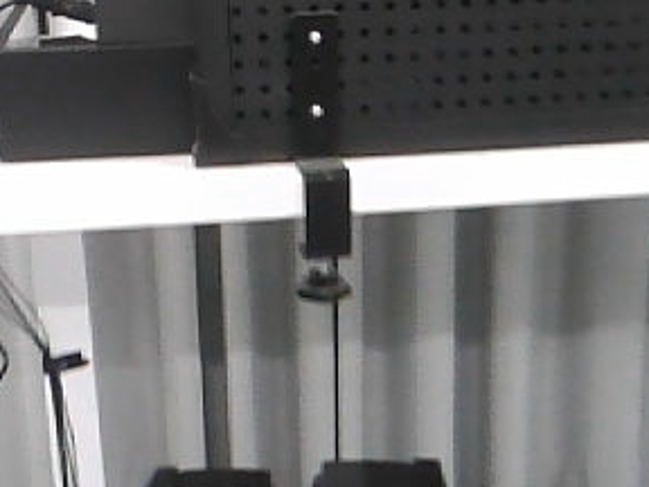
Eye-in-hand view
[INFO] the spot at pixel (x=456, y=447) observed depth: 1624 mm
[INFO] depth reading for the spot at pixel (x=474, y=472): 1649 mm
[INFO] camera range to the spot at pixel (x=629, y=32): 716 mm
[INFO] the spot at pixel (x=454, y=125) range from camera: 719 mm
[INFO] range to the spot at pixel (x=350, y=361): 1505 mm
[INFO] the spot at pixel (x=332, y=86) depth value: 695 mm
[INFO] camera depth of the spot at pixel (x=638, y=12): 712 mm
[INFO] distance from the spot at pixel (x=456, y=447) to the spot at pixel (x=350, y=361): 239 mm
